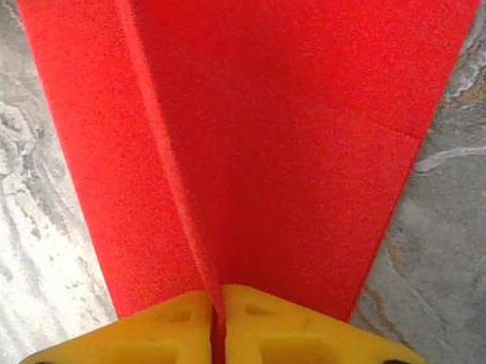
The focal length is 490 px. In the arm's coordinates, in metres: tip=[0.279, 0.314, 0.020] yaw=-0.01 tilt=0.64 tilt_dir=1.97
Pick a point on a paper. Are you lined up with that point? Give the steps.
Paper: at (288, 41)
Going straight down, the gripper lands at: (225, 307)
Gap right in the image ~ 0.016 m
Gap up in the image ~ 0.051 m
Image right, in the arm's axes = (cos(yaw), sin(yaw)) = (cos(-0.01), sin(-0.01)) = (1.000, -0.010)
Image up, in the arm's axes = (-sin(yaw), cos(yaw)) = (0.010, 1.000)
Move = gap right * image right + gap up * image up = 0.016 * (1.000, -0.010) + 0.051 * (0.010, 1.000) = (0.017, 0.051) m
Goal = tip + move = (0.279, 0.314) + (0.017, 0.051) = (0.296, 0.365) m
Length of the move = sqrt(0.017**2 + 0.051**2) = 0.054 m
Lined up (within 0.02 m)? 0.054 >= 0.02, so no
